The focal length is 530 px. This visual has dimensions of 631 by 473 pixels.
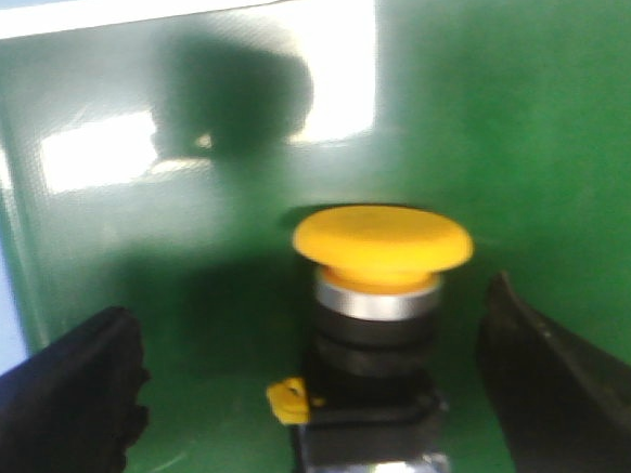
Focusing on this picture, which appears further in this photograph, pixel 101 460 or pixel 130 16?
pixel 130 16

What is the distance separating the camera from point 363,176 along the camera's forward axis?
140mm

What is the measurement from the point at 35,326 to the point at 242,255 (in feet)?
0.184

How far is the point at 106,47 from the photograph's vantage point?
126 mm

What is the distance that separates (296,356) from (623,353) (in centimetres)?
9.6

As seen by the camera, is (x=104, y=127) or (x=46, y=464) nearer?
(x=46, y=464)

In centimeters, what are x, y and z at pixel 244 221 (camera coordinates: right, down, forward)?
(-1.9, -0.4, 13.9)

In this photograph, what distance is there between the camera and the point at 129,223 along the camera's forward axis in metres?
0.136

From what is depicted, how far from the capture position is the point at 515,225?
147 mm

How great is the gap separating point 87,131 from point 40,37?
0.023m

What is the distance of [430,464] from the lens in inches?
5.78

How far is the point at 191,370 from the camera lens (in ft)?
0.480

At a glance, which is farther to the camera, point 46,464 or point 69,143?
point 69,143

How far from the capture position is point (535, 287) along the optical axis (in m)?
0.151

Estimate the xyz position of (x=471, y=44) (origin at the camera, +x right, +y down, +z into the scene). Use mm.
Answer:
(40, -49, 135)

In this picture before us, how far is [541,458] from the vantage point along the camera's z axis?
9.0 centimetres

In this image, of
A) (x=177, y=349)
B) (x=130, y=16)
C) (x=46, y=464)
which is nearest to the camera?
(x=46, y=464)

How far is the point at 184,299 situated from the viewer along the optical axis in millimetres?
142

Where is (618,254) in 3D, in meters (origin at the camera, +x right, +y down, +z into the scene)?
(0.085, 0.005, 0.152)

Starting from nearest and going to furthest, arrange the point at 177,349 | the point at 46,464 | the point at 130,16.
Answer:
the point at 46,464
the point at 130,16
the point at 177,349

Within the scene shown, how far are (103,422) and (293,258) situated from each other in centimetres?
6.4

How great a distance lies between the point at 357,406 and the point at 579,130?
0.305ft

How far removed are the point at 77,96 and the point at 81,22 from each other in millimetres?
17
